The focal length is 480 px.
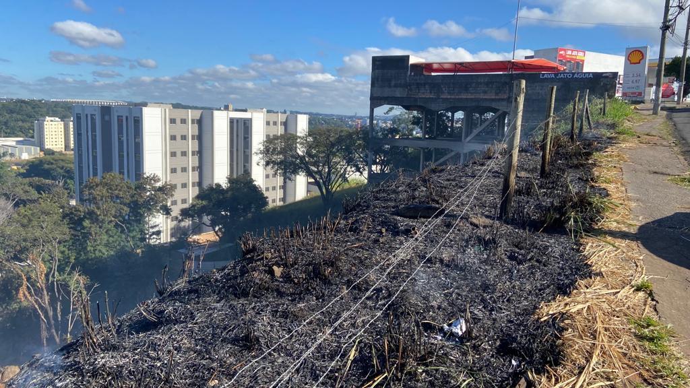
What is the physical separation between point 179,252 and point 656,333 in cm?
3129

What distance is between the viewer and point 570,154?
782 cm

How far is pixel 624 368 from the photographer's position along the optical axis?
2.66 m

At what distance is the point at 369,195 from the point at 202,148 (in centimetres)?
4065

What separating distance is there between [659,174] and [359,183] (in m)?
23.4

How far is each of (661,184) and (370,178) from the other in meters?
19.4

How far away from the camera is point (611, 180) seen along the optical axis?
6.55m

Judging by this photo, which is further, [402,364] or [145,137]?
[145,137]

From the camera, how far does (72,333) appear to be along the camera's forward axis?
22828 mm

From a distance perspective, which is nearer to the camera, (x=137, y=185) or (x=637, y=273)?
(x=637, y=273)

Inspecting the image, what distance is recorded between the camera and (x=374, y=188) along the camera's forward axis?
23.8ft

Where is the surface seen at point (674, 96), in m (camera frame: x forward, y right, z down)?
(29.84, 20.32, -6.00)

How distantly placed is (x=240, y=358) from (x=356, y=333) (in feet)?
2.28

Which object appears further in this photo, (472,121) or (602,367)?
(472,121)

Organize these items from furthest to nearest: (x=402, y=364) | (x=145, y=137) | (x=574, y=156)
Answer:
(x=145, y=137)
(x=574, y=156)
(x=402, y=364)

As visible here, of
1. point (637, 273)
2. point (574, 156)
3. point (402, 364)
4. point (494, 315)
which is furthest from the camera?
point (574, 156)

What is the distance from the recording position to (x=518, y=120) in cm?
518

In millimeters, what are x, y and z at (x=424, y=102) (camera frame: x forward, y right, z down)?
(22844, 3733, -4336)

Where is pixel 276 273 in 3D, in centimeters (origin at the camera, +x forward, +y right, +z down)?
(374, -53, 61)

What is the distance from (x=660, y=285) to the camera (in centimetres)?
363

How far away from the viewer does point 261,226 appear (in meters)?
30.9

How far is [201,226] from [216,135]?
10.1 m

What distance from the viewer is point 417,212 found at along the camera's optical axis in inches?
204
